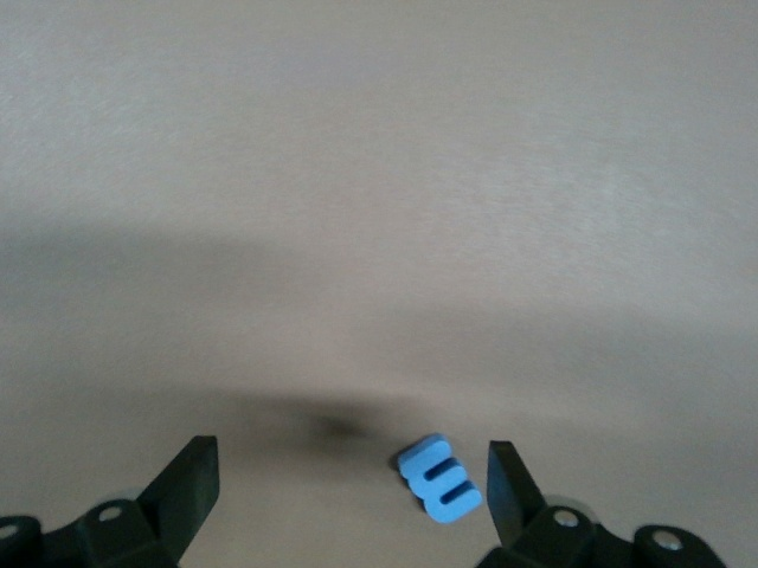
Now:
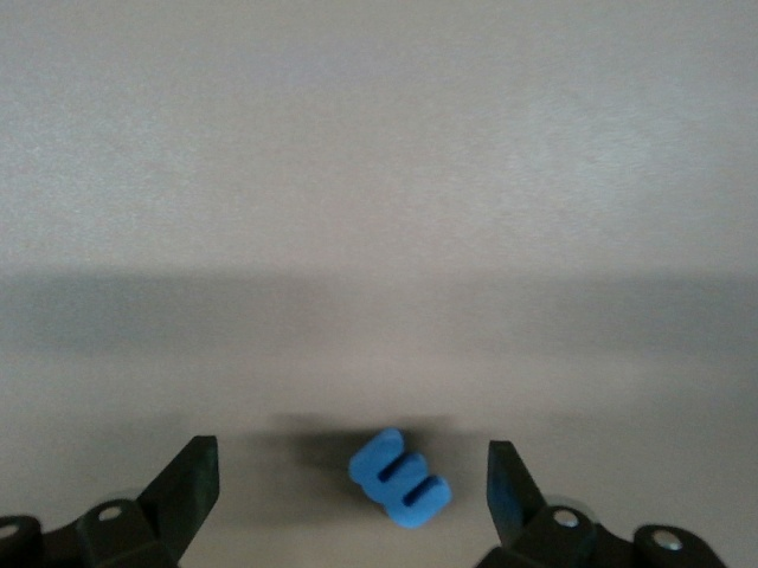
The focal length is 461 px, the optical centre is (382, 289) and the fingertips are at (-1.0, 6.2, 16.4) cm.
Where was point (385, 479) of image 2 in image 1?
[430, 479]
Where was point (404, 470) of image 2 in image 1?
[447, 473]
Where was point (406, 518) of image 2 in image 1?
[440, 514]
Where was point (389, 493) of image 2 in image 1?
[430, 490]
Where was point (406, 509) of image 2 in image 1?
[442, 506]
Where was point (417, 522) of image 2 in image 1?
[449, 518]
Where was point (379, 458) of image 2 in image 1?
[428, 461]
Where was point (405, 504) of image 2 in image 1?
[442, 502]
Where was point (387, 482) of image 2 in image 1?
[431, 481]
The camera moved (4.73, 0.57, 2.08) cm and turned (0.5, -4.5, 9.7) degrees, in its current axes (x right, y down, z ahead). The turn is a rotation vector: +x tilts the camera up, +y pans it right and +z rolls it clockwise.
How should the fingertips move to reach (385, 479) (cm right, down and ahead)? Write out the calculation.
Same point in image 1: (430, 479)
Lens distortion: small
Corrected for the turn = (430, 479) rotated by (-0.5, 4.5, -9.7) degrees = (499, 472)
Shift in x = 499 − 385 = 114 px
Pixels from centre = 499 − 382 = 117 px
Depth = (focal length × move right − pixels from centre × move ahead) ÷ shift = (461 × 4.73 − 117 × 2.08) ÷ 114 = (2180.53 − 243.36) ÷ 114 = 1937.17 ÷ 114 = 17.0 cm
Right of the camera = (x − centre x) × depth ÷ focal length = (385 − 382) × 17.0 ÷ 461 = 0.1 cm
Down from the camera = (y − centre y) × depth ÷ focal length = (479 − 289) × 17.0 ÷ 461 = 7.0 cm
From the fingertips = (right, down, depth) − fingertips = (0.1, 7.0, 17.0) − (-1.0, 6.2, 16.4) = (1.1, 0.8, 0.6) cm
Between the fingers? yes
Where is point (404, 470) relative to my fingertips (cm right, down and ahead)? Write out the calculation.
Same point in image 1: (447, 473)
Lens distortion: small
Corrected for the turn = (447, 473) rotated by (-0.5, 4.5, -9.7) degrees = (516, 464)
Shift in x = 516 − 404 = 112 px
Pixels from centre = 516 − 382 = 134 px
Depth = (focal length × move right − pixels from centre × move ahead) ÷ shift = (461 × 4.73 − 134 × 2.08) ÷ 112 = (2180.53 − 278.72) ÷ 112 = 1901.81 ÷ 112 = 17.0 cm
Right of the camera = (x − centre x) × depth ÷ focal length = (404 − 382) × 17.0 ÷ 461 = 0.8 cm
Down from the camera = (y − centre y) × depth ÷ focal length = (470 − 289) × 17.0 ÷ 461 = 6.7 cm
From the fingertips = (right, down, depth) − fingertips = (0.8, 6.7, 17.0) − (-1.0, 6.2, 16.4) = (1.8, 0.5, 0.6) cm
Between the fingers? maybe
